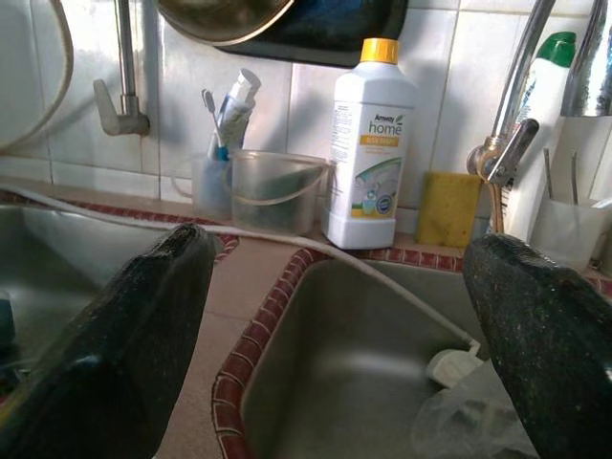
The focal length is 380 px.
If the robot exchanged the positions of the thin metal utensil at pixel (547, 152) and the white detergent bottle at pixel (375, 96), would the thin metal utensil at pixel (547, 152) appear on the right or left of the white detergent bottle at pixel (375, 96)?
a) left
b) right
a
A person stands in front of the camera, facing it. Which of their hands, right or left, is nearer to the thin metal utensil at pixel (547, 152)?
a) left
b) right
a
